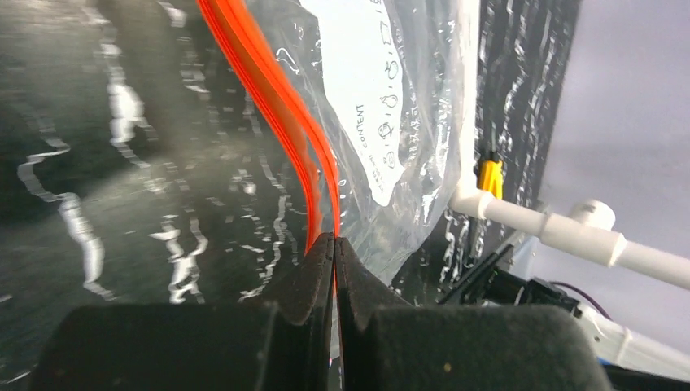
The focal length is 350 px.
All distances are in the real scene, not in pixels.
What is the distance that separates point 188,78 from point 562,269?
0.93m

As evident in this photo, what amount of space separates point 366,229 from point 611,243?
0.23 m

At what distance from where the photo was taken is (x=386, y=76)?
28.1cm

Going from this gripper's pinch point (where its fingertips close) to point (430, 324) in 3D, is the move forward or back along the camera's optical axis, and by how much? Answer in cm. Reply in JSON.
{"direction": "back", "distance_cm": 11.8}

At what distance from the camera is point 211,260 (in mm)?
225

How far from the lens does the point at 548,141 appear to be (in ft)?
2.27

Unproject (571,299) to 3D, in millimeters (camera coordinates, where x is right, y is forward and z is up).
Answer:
(372, 556, -160)

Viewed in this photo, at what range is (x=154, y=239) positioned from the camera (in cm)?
19.5

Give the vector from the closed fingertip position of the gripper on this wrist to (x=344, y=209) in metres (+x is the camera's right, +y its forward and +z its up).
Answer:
(0.007, 0.147, 0.009)

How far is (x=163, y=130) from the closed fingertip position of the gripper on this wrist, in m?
0.11

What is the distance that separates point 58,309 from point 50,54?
0.12 m

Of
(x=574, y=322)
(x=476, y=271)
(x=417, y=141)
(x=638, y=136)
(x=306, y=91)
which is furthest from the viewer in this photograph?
(x=638, y=136)

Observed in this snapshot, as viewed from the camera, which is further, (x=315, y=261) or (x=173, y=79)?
(x=173, y=79)

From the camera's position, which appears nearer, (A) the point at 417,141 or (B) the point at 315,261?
(B) the point at 315,261

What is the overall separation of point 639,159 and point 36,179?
858mm

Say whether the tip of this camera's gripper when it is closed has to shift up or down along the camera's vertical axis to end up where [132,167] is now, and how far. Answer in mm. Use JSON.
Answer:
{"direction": "up", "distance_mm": 34}

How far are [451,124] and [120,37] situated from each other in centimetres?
29.6

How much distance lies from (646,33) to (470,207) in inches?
19.53

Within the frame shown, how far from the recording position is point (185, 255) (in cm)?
21.2

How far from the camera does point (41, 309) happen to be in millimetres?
166

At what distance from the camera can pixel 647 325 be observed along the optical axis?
754 millimetres

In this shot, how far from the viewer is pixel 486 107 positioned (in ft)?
1.46

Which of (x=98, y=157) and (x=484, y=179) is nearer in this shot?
(x=98, y=157)

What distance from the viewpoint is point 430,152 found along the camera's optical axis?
0.35 metres

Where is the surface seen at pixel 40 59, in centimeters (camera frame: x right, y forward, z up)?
(-12.1, 14.0, 5.6)

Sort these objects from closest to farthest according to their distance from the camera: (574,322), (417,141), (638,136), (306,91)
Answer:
(574,322)
(306,91)
(417,141)
(638,136)

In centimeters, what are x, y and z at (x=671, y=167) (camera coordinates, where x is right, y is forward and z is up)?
(59.7, 62.2, 5.7)
